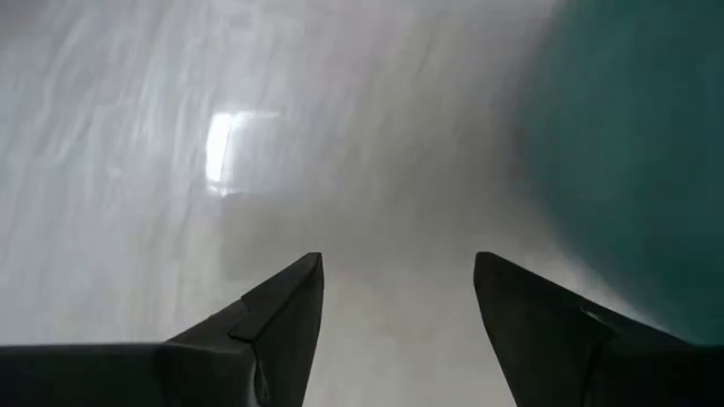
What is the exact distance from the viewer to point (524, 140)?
0.149 meters

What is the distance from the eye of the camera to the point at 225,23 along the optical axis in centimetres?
12.6

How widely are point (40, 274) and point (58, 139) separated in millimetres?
46

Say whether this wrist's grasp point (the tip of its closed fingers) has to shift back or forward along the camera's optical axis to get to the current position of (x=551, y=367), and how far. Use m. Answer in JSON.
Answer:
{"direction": "back", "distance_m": 0.040}

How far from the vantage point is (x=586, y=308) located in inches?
2.73

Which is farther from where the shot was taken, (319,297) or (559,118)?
(559,118)

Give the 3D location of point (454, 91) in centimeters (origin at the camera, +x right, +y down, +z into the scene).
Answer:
(3.4, -4.5, 14.2)

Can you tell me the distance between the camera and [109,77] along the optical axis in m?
0.122

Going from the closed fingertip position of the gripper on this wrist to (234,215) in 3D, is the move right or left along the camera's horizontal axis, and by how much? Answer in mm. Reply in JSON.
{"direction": "left", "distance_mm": 57}

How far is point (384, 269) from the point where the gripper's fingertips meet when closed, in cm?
3.3

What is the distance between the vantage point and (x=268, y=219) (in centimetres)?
13.4

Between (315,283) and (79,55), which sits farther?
(79,55)

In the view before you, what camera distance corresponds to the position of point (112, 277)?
0.126 metres

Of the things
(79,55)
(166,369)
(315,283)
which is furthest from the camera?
(79,55)

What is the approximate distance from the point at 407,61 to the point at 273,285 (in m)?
0.099

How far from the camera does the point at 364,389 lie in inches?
5.69

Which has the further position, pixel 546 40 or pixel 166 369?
pixel 546 40

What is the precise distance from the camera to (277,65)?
0.130m

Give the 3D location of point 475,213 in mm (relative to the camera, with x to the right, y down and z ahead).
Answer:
(44, 3, 147)

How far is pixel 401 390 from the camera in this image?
0.147m

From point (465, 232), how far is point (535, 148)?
0.152 feet

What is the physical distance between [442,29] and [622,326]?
11.8cm

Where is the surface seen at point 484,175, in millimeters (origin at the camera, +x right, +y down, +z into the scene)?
(48, -12, 147)

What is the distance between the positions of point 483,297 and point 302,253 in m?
0.067

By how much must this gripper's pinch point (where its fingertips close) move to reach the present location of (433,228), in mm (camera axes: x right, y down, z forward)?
(17, -10, 35)

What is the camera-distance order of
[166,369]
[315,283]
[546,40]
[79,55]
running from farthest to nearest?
1. [546,40]
2. [79,55]
3. [315,283]
4. [166,369]

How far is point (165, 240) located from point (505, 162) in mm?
132
